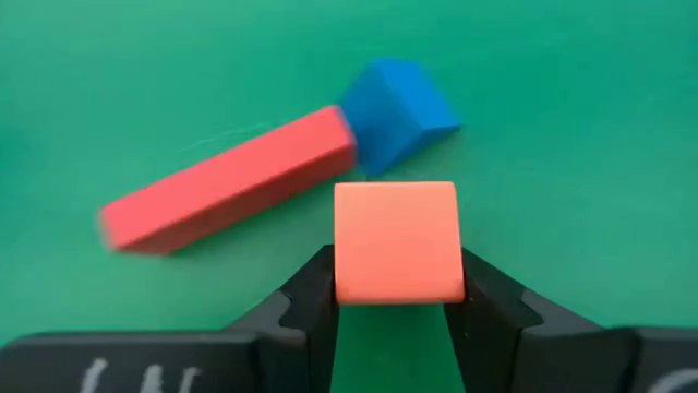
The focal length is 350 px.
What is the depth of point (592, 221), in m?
0.116
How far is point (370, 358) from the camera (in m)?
0.110
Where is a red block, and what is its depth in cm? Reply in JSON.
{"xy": [253, 176], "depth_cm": 9.8}
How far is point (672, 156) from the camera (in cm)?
11.9
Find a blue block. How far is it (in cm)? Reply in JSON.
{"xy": [398, 115], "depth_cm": 10.8}
